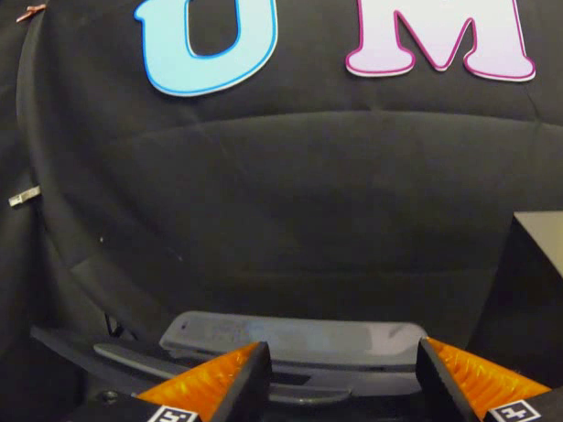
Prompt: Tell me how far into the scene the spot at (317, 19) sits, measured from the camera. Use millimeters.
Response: Roughly 410 millimeters

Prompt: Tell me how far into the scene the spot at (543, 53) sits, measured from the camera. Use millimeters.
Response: Roughly 316 millimeters

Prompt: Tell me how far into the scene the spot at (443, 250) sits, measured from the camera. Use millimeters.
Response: Roughly 535 millimeters

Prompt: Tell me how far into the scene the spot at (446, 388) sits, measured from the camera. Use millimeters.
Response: Roughly 83 millimeters

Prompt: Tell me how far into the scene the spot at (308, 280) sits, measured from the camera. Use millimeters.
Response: Roughly 632 millimeters

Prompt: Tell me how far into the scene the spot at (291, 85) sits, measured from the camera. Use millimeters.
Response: Roughly 476 millimeters

